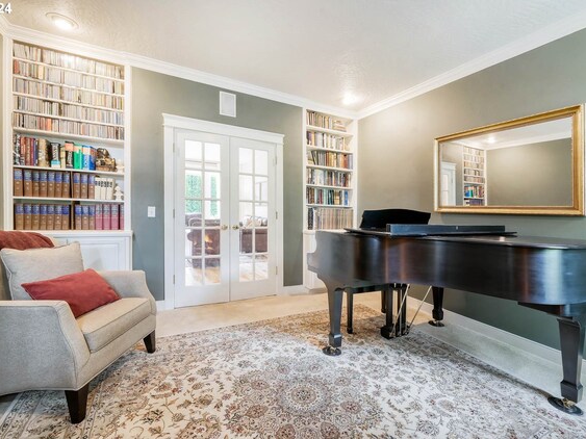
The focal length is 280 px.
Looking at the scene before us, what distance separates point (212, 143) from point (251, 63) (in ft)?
3.15

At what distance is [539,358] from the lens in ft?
7.20

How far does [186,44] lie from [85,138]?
51.8 inches

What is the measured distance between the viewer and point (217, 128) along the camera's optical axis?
3.32 metres

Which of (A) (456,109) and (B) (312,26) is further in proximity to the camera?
(A) (456,109)

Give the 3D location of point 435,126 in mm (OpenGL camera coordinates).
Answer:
(1565, 1022, -3085)

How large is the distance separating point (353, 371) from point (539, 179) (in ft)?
6.94

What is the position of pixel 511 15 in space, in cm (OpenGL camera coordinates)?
(162, 151, -207)

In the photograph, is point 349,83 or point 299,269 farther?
point 299,269

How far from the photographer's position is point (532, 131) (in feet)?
7.62

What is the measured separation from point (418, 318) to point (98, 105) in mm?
3882

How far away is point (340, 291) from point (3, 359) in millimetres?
1920

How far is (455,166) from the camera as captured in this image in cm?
290

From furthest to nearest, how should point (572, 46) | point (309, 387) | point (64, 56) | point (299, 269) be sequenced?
point (299, 269)
point (64, 56)
point (572, 46)
point (309, 387)

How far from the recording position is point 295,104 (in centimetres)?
377

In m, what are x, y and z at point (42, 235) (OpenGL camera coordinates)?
(-1.87, -0.12, -2.15)

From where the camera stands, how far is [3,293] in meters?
1.74

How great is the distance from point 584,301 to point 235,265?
3.00 m

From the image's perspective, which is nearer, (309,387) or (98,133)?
(309,387)

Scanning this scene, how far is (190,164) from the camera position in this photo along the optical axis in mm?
3219

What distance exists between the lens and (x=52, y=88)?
2.64 m

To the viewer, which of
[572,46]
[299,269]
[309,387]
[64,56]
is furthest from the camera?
[299,269]

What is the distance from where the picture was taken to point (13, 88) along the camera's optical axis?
2.49 metres
